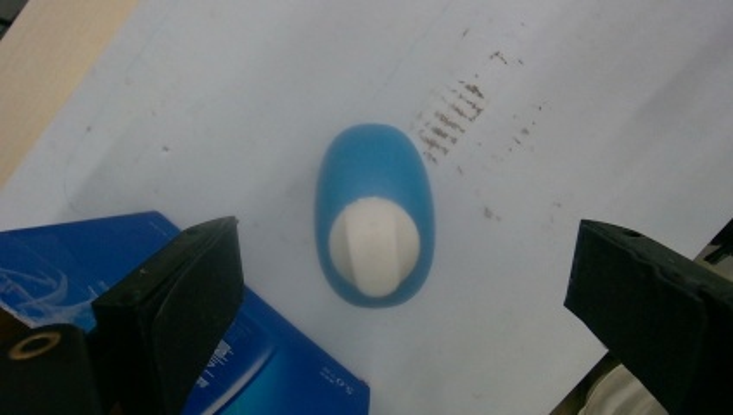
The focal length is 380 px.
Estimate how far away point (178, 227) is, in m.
0.329
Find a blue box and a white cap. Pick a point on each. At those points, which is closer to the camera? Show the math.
Blue box: at (270, 374), depth: about 25.4 cm
White cap: at (372, 237), depth: about 12.7 cm
Depths: 12.7 < 25.4
Closer: white cap
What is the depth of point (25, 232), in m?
0.203
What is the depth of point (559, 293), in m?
0.326
